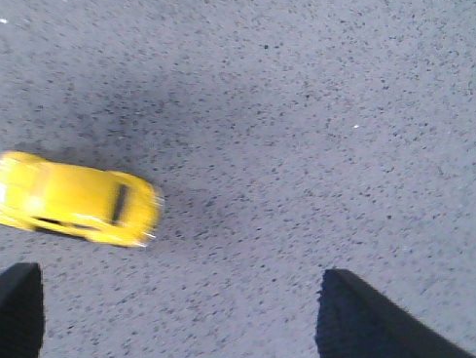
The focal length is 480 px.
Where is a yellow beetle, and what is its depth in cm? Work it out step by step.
Location: (28, 191)
Opposite edges: (62, 234), (76, 166)
Apparent span = sqrt((76 - 62)**2 + (234 - 166)**2) = 69 px
Real span ~ 4.2 cm
Depth = focal length * real span / apparent span = 480 * 4.2 / 69 = 29.2 cm
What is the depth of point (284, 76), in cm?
34.7
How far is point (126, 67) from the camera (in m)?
0.344
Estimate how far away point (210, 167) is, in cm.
32.9
